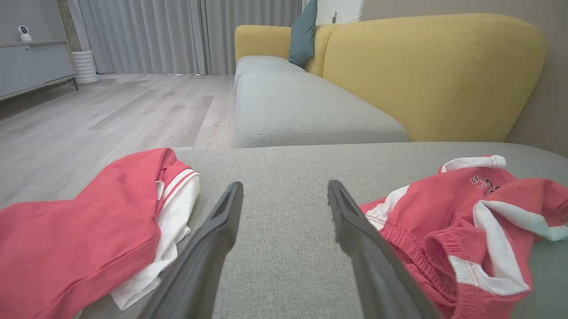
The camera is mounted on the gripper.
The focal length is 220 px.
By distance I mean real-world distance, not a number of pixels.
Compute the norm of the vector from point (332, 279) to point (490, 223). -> 0.149 meters
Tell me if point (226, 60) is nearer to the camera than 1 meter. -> No
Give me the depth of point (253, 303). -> 0.184 meters
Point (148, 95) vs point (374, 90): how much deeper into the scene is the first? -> 1.208 meters
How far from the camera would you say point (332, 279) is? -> 0.203 meters
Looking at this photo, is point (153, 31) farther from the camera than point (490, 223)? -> Yes
